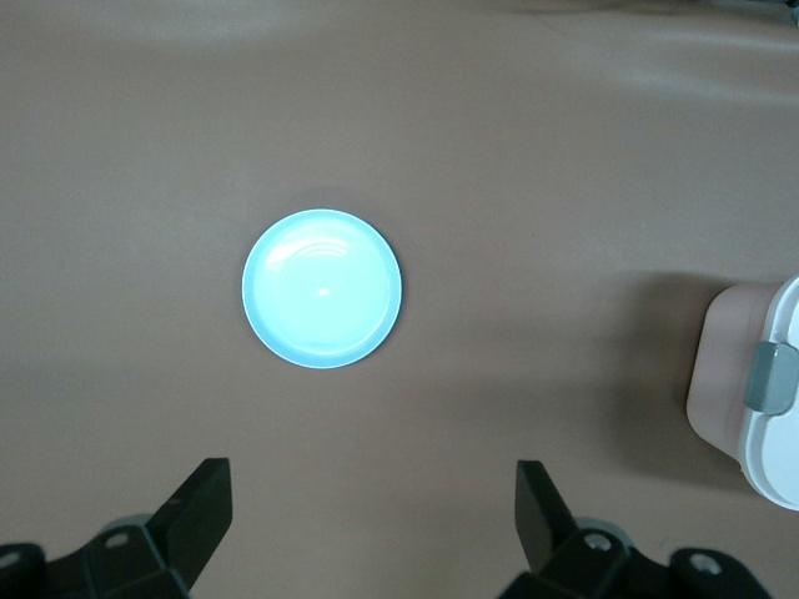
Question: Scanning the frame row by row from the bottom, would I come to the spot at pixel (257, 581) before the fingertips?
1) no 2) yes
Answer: 2

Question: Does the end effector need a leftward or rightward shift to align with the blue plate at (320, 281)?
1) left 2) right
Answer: 1

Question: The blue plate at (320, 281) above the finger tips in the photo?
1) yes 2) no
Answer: 1

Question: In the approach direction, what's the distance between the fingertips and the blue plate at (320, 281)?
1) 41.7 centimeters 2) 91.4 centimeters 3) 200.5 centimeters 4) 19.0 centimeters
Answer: 1

